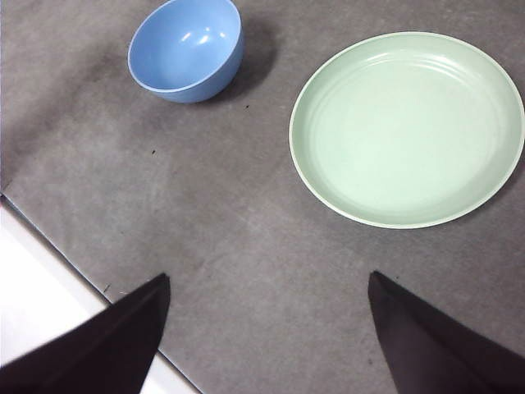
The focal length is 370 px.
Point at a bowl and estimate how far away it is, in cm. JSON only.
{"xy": [184, 53], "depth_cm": 46.2}
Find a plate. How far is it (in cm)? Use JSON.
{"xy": [407, 125], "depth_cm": 35.4}
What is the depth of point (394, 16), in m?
0.408
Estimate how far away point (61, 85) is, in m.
0.518
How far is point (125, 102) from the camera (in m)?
0.474
